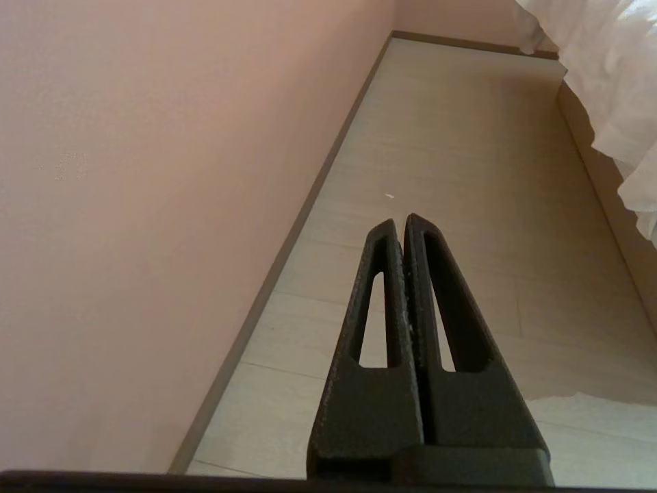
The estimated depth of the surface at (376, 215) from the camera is 129 centimeters.
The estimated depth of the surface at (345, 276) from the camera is 109 centimeters.
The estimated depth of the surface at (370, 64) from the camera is 196 centimeters.
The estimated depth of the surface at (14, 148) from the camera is 34 centimeters.
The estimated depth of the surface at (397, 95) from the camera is 197 centimeters.
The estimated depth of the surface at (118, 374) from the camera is 53 centimeters.
